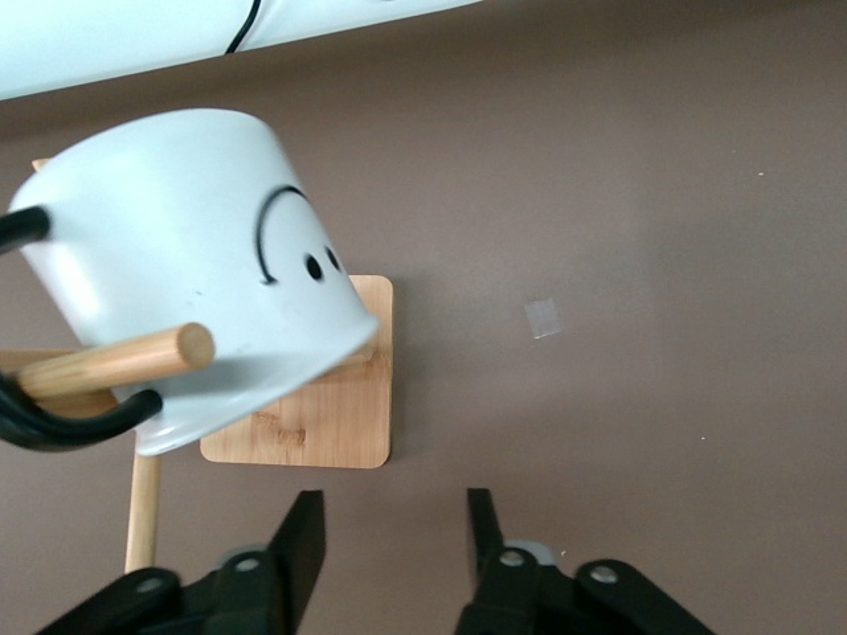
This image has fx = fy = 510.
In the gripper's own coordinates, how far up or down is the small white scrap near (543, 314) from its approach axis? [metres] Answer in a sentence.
For the arm to point straight at the small white scrap near (543, 314), its up/down shift in the tool frame is 0.047 m up.
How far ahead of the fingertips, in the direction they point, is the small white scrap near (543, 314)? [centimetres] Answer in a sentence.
The approach-axis offset between the TCP and the small white scrap near (543, 314) is 26.7 cm.
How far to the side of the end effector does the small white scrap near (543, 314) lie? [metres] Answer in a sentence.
Seen from the wrist camera, the small white scrap near (543, 314) is offset from the fingertips by 0.106 m right.
